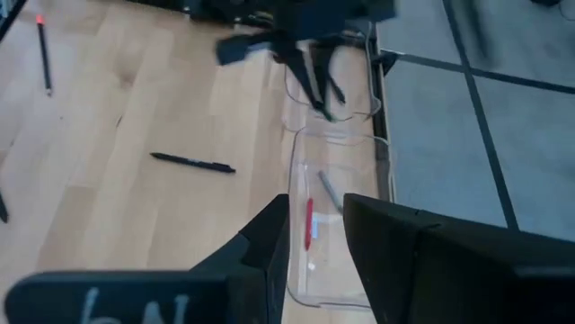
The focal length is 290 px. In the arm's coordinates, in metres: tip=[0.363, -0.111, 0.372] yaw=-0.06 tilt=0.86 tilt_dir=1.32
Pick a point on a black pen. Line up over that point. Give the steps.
Black pen: at (210, 166)
Where the gripper would land: (237, 286)
Gap right in the picture: about -0.062 m
Gap up in the picture: about 0.190 m
Picture right, in the arm's axes = (cos(yaw), sin(yaw)) = (cos(-0.06), sin(-0.06)) = (0.998, -0.060)
Picture up, in the arm's axes = (-sin(yaw), cos(yaw)) = (0.060, 0.998)
Move = gap right * picture right + gap up * picture up = -0.062 * (0.998, -0.060) + 0.190 * (0.060, 0.998) = (-0.050, 0.193) m
Goal = tip + move = (0.363, -0.111) + (-0.050, 0.193) = (0.313, 0.082) m
Distance to move = sqrt((-0.050)^2 + 0.193^2) = 0.199 m
Lined up before the move (within 0.02 m)? 0.199 >= 0.02, so no
